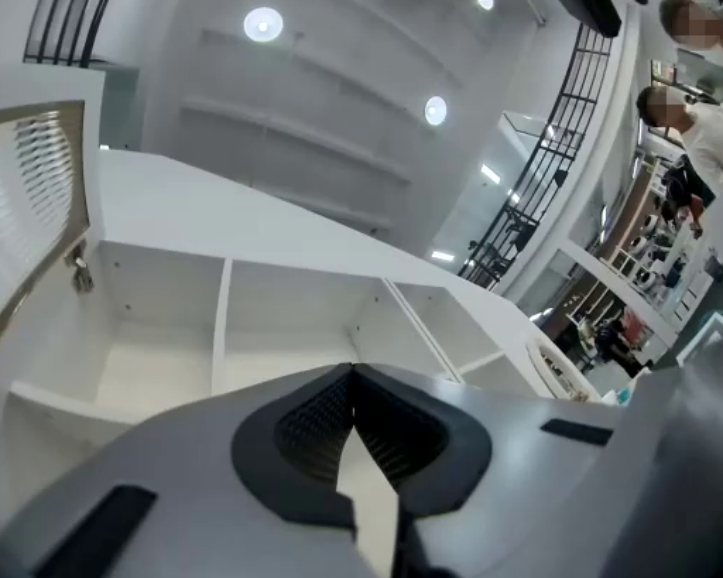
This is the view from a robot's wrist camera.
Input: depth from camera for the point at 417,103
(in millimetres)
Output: roughly 3191 mm
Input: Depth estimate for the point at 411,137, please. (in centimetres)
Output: roughly 369.6 cm
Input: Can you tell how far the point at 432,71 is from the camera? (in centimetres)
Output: roughly 273.6 cm
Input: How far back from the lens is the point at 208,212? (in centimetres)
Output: roughly 92.7 cm
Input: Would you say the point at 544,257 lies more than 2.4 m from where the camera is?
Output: yes
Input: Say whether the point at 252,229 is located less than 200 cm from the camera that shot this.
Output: yes
